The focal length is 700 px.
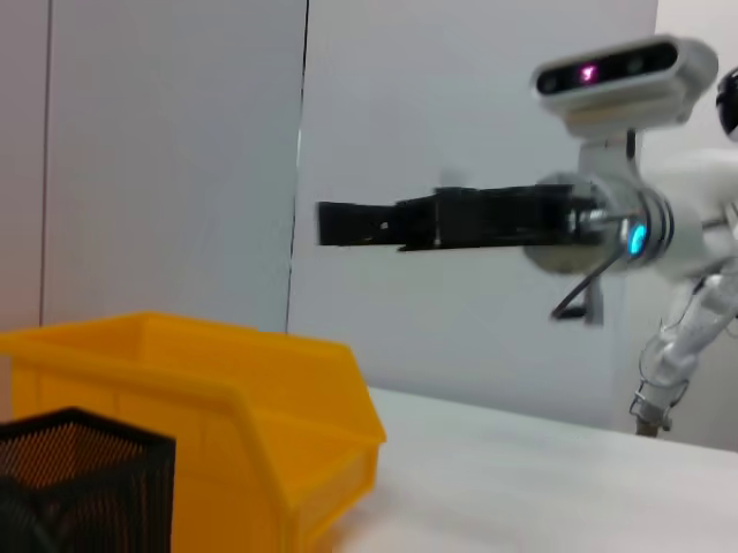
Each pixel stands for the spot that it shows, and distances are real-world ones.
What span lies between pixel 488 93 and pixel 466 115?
35mm

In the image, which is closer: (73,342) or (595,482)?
(73,342)

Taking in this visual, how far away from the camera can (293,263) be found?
912mm

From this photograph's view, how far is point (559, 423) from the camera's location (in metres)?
0.78

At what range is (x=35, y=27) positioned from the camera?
0.50m

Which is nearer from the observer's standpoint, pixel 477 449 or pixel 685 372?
pixel 477 449

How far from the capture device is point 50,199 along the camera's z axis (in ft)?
1.73

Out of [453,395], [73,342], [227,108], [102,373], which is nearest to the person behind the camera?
[102,373]

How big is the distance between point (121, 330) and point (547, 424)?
18.21 inches

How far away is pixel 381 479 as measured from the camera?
1.900 ft

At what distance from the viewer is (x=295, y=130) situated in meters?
0.88

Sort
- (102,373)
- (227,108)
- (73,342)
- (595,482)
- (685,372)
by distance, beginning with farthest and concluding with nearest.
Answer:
(685,372) > (227,108) > (595,482) > (73,342) > (102,373)

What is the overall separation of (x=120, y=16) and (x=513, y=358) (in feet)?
1.82

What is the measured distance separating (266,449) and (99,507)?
0.11m

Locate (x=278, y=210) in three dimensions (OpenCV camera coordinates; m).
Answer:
(-0.102, -0.086, 0.865)

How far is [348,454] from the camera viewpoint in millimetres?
456

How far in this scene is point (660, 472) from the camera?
2.116ft

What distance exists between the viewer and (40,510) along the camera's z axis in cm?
26.2

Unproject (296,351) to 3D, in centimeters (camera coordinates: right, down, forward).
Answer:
(-4.7, 5.3, 51.6)

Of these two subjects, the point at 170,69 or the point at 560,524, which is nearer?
the point at 560,524

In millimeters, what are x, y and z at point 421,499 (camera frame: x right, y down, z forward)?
(47, 171, 547)

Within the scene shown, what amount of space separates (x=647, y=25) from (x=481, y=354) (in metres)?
0.41

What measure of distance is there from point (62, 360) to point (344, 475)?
18.7 centimetres
